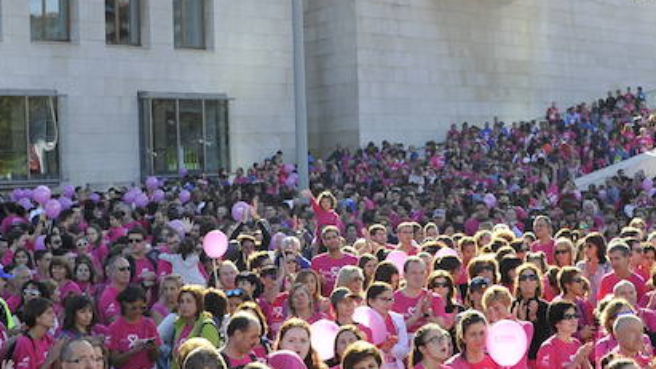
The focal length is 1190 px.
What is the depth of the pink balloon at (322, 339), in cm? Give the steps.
Edges: (324, 318), (324, 359)
True span ≈ 28.2 cm
Span in the image = 359 - 318 = 41 px
Depth = focal length × true span / span in the image = 1190 × 28.2 / 41 = 818.5 cm
